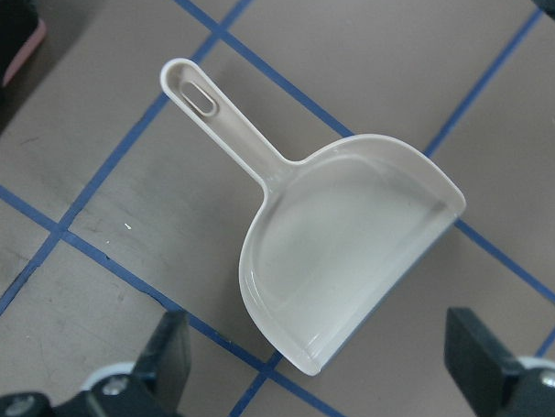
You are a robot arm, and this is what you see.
Q: Between the point at (117, 377) and the point at (35, 219), what's closest to the camera?
a: the point at (35, 219)
b: the point at (117, 377)
A: b: the point at (117, 377)
Q: Could you estimate how far the point at (92, 321) is from the camera?
a: 70.3 centimeters
b: 121.9 centimeters
c: 211.5 centimeters
d: 40.5 centimeters
A: d: 40.5 centimeters
Q: how far away is the point at (439, 183) from the point at (35, 219)
a: 18.9 centimeters
b: 38.6 centimeters
c: 78.9 centimeters
A: b: 38.6 centimeters
Q: In this picture, how far from the camera is the point at (146, 122)?
a: 12.1 centimeters
b: 22.0 centimeters
c: 6.6 centimeters
d: 40.3 centimeters
A: d: 40.3 centimeters
Q: Tell me how far into the scene the point at (553, 205) sits, measured from the camera.
a: 45.1 centimeters
b: 85.9 centimeters
A: a: 45.1 centimeters
Q: Depth reading at the point at (439, 183)?
a: 21.6 centimeters
b: 5.6 centimeters
c: 11.0 centimeters
d: 42.5 centimeters
A: d: 42.5 centimeters
